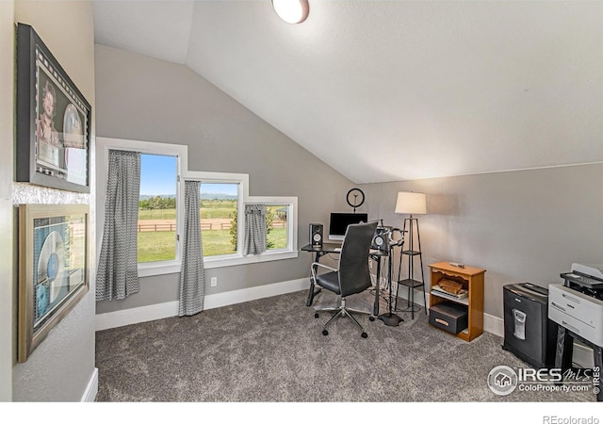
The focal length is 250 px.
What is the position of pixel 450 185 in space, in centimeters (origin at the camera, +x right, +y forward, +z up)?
(178, 299, 32)

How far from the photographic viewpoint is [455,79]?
1.82 m

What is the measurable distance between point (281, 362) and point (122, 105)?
9.77ft

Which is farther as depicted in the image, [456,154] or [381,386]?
[456,154]

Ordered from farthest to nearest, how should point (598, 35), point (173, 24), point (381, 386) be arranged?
point (173, 24)
point (381, 386)
point (598, 35)

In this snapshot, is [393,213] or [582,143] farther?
[393,213]

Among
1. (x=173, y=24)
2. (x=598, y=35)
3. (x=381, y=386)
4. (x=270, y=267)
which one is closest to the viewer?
(x=598, y=35)

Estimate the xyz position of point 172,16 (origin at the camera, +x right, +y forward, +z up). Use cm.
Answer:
(-116, 226, 176)

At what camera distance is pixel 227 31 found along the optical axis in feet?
7.38

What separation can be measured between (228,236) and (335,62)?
7.86ft

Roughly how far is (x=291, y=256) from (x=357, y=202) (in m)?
1.46

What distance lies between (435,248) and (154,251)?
3.42m

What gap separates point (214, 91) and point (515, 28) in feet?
9.52

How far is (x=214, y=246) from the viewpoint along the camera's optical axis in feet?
10.7

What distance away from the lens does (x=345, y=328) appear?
2.66 meters

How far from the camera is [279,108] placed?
120 inches

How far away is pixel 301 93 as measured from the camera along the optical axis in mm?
2633

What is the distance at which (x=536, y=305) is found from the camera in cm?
201

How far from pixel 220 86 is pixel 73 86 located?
1.98 m

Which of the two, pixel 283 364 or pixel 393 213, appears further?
pixel 393 213

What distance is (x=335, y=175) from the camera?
4.09 meters

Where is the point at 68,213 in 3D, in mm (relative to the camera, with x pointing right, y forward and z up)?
(-1156, 1244, -7)

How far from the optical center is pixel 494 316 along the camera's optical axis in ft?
8.45
